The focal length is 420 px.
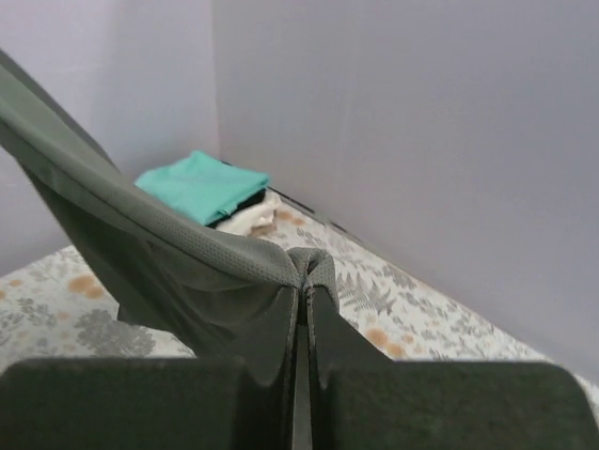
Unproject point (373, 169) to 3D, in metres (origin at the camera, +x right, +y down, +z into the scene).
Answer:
(0.151, -0.113, 0.855)

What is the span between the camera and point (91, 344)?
69.4 centimetres

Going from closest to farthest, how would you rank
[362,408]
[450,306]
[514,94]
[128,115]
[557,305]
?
[362,408] → [514,94] → [557,305] → [450,306] → [128,115]

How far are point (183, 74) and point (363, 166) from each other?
0.467 metres

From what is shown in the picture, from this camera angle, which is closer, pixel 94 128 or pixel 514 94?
pixel 514 94

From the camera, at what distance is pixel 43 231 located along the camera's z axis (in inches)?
34.19

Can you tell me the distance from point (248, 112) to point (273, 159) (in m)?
0.129

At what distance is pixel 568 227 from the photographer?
2.092ft

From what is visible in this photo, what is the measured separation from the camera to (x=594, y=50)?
52.5 centimetres

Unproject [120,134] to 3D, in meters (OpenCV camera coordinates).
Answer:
(-0.385, -0.195, 0.909)

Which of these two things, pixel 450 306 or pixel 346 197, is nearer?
pixel 450 306

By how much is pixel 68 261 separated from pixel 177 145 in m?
0.373

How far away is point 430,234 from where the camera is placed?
824 millimetres

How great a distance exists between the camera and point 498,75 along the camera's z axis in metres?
0.615

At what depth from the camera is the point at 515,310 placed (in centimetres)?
76.5

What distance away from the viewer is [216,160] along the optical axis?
1.002 m

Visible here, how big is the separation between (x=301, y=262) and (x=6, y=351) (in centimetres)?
73.6

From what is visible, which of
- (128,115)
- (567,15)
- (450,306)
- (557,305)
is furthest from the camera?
(128,115)

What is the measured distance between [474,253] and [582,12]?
41.2 centimetres

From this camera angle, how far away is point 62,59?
754 millimetres

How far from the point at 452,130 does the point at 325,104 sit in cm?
27.8

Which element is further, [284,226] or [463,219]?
[284,226]

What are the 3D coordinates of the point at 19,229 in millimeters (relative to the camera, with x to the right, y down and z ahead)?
(-551, 8, 829)
